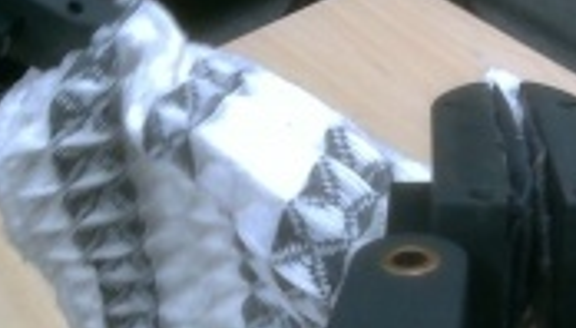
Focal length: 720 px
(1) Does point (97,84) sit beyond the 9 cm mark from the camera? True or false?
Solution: true
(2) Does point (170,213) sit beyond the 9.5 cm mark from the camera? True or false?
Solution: true
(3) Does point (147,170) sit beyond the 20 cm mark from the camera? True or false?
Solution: false
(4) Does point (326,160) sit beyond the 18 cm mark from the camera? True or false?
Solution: false
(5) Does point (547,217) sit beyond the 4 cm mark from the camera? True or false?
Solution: true
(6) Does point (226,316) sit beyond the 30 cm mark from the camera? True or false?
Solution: false
